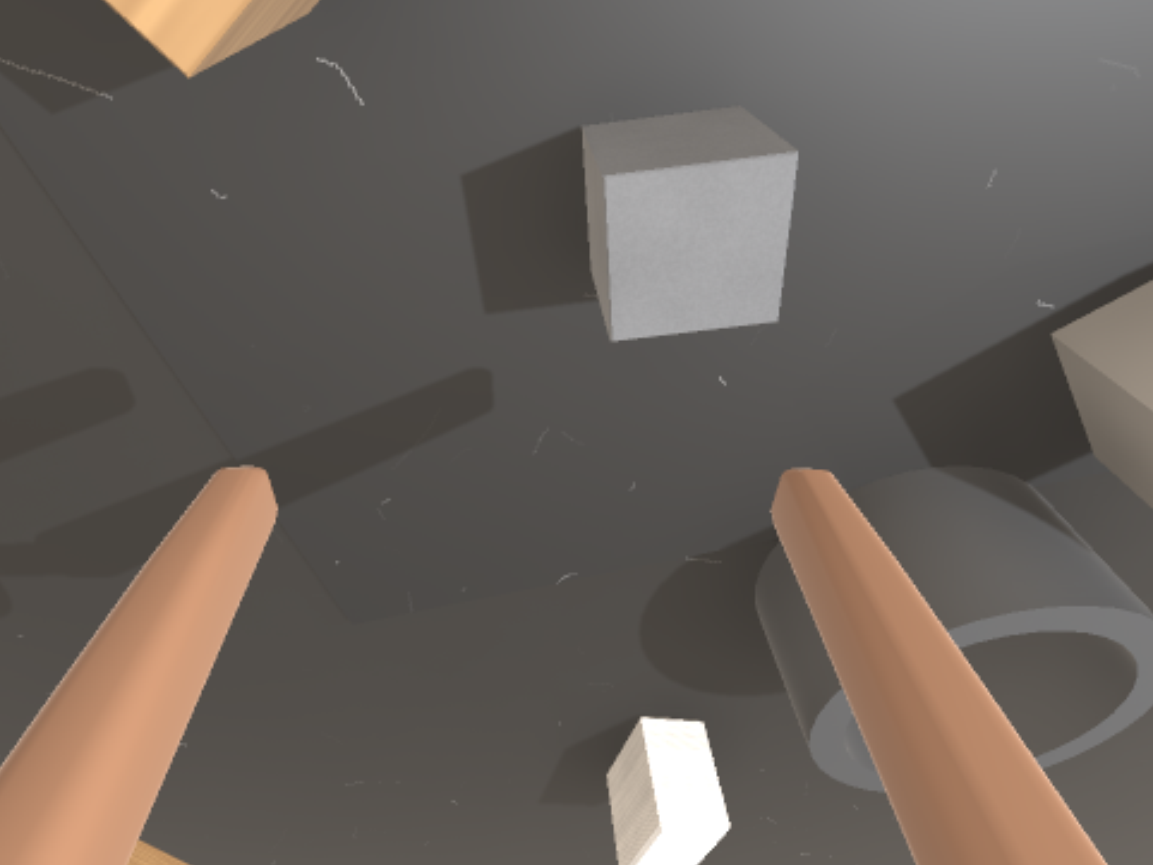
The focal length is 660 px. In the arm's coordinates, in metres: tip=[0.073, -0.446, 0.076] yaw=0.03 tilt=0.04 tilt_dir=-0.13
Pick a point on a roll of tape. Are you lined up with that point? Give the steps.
Roll of tape: at (979, 593)
Where the gripper would land: (514, 300)
Offset right in the image ~ 0.111 m
Offset up in the image ~ -0.058 m
Image right, in the arm's axes = (cos(yaw), sin(yaw)) = (cos(0.03), sin(0.03)) = (1.000, 0.030)
Image up, in the arm's axes = (-sin(yaw), cos(yaw)) = (-0.030, 1.000)
Move = offset right * image right + offset up * image up = 0.111 * (1.000, 0.030) + (-0.058) * (-0.030, 1.000) = (0.113, -0.055) m
Goal = tip + move = (0.073, -0.446) + (0.113, -0.055) = (0.186, -0.501) m
Distance to move = sqrt(0.113**2 + (-0.055)**2) = 0.126 m
Lined up (within 0.02 m)? 0.126 >= 0.02, so no
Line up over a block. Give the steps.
Block: at (686, 221)
Where the gripper would land: (514, 300)
Offset right in the image ~ 0.029 m
Offset up in the image ~ 0.031 m
Image right, in the arm's axes = (cos(yaw), sin(yaw)) = (cos(0.03), sin(0.03)) = (1.000, 0.030)
Image up, in the arm's axes = (-sin(yaw), cos(yaw)) = (-0.030, 1.000)
Move = offset right * image right + offset up * image up = 0.029 * (1.000, 0.030) + 0.031 * (-0.030, 1.000) = (0.028, 0.032) m
Goal = tip + move = (0.073, -0.446) + (0.028, 0.032) = (0.101, -0.414) m
Distance to move = sqrt(0.028**2 + 0.032**2) = 0.043 m
Lined up before the move (within 0.02 m)? 0.043 >= 0.02, so no
